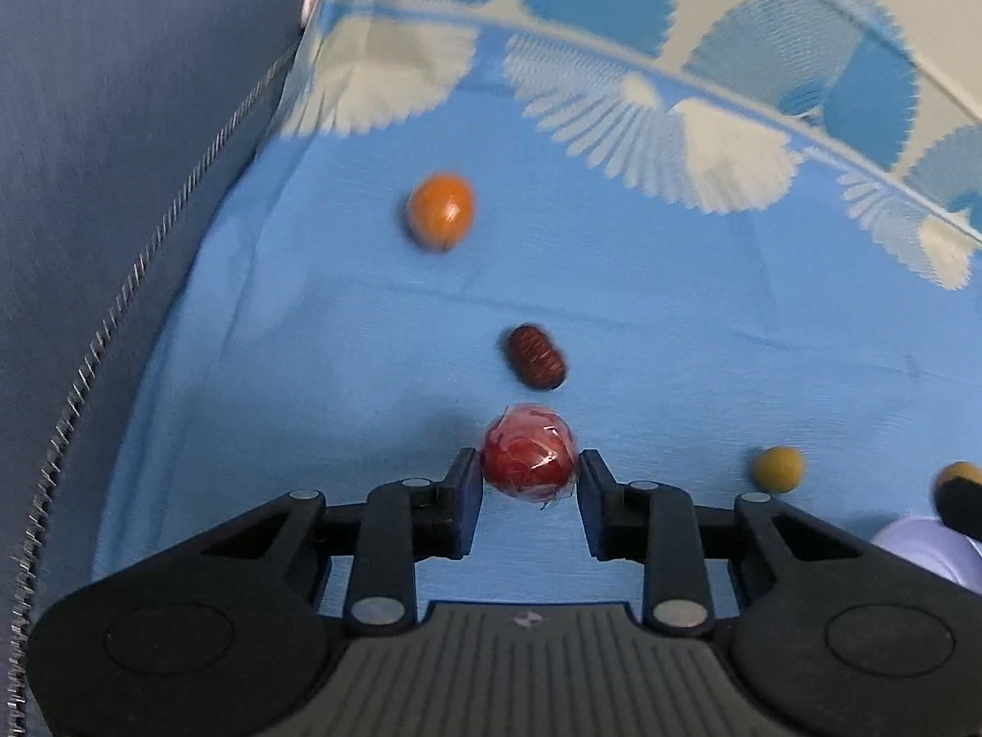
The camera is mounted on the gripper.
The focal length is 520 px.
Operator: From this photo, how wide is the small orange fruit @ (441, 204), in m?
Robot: about 0.041 m
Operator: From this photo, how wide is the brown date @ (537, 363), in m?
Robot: about 0.023 m
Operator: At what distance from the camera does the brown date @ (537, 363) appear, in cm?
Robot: about 24.5 cm
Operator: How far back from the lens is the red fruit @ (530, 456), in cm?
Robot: about 14.5 cm
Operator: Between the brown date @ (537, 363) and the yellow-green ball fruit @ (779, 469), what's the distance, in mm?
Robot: about 141 mm
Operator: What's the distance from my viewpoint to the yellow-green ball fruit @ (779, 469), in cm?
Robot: about 24.5 cm
